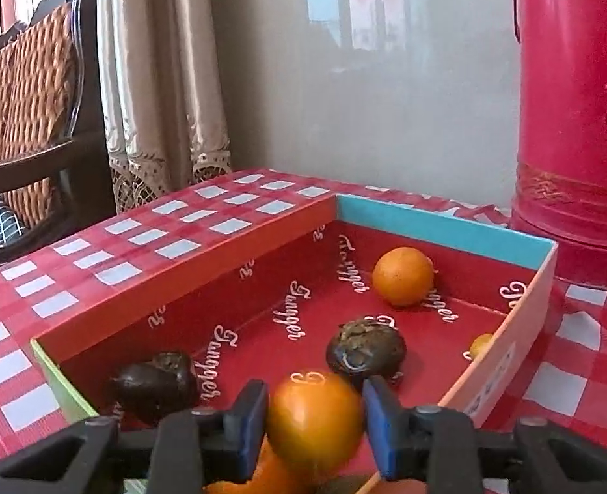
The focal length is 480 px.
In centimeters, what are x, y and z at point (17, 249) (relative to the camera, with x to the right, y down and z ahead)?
(-52.3, -0.3, 78.0)

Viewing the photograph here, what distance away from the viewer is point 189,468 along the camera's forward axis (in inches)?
2.86

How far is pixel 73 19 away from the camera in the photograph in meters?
0.774

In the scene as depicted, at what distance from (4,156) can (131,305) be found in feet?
3.695

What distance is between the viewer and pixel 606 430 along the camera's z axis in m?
0.197

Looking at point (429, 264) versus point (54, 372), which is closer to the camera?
point (54, 372)

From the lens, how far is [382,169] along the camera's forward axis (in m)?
0.614

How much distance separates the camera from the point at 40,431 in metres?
0.229

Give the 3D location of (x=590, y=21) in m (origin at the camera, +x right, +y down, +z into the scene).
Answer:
(0.190, -0.155, 0.260)

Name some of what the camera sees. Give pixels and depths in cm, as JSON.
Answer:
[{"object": "red box", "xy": [527, 306], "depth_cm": 22.1}]

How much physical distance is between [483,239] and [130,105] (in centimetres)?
57.1

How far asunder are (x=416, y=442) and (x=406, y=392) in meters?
0.158

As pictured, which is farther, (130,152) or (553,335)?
(130,152)

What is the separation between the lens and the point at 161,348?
10.57 inches

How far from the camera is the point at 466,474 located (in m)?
0.070

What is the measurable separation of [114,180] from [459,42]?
1.822ft

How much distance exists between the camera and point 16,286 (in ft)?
1.318

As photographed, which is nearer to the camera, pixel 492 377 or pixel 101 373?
pixel 492 377
